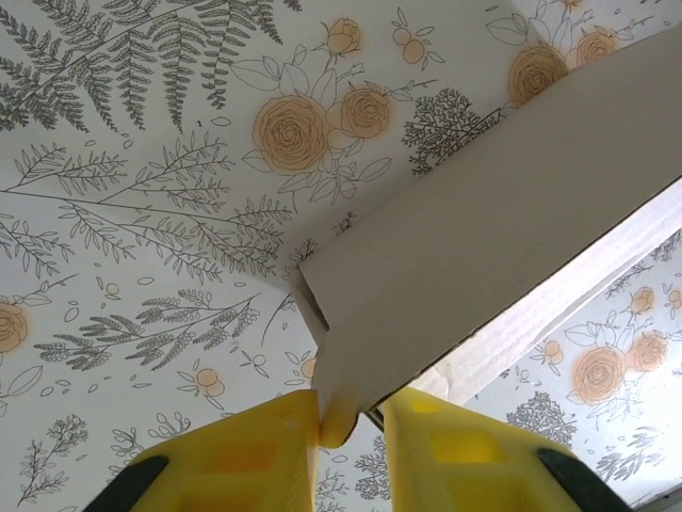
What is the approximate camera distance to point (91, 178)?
0.202 metres

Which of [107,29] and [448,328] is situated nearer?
[448,328]

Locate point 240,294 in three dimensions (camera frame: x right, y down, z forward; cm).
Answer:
(-5.6, 2.1, 22.4)

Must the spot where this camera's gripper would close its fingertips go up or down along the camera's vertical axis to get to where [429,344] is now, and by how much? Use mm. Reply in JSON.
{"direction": "up", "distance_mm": 17}

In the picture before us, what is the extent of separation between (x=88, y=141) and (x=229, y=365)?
0.134 metres

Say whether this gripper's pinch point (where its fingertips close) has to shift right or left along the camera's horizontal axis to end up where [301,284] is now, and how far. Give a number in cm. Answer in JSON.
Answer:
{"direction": "left", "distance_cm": 2.5}

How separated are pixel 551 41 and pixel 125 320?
284mm

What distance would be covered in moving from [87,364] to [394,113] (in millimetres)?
209

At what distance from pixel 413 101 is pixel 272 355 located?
16.1 cm

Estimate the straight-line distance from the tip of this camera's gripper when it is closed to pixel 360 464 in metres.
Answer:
0.183

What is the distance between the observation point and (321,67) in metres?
0.216

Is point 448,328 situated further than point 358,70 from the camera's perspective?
No

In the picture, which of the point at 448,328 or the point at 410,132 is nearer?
the point at 448,328

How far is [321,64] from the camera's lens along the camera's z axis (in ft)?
0.708

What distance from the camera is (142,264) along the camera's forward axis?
212 millimetres

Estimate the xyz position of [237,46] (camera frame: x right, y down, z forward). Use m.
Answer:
(-0.054, -0.105, 0.207)

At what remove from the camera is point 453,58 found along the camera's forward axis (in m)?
0.229

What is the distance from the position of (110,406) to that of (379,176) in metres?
0.190

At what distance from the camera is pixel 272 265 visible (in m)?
0.225

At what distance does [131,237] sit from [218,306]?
5.6 cm

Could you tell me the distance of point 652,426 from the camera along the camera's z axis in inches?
11.55

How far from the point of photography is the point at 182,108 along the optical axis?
0.205m

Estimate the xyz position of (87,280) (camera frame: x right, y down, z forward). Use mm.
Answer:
(-129, 12, 207)

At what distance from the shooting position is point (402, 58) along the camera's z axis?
223mm

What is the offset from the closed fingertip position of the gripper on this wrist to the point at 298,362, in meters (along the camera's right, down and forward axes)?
(-0.028, 0.025, 0.141)
